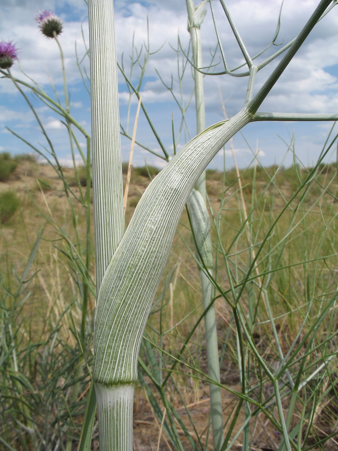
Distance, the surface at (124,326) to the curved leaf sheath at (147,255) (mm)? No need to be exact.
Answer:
approx. 28 millimetres
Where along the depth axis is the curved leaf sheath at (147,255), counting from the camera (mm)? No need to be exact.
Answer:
approx. 171 millimetres
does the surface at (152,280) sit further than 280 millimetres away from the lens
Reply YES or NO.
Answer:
NO
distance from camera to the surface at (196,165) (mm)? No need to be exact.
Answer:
approx. 180 millimetres
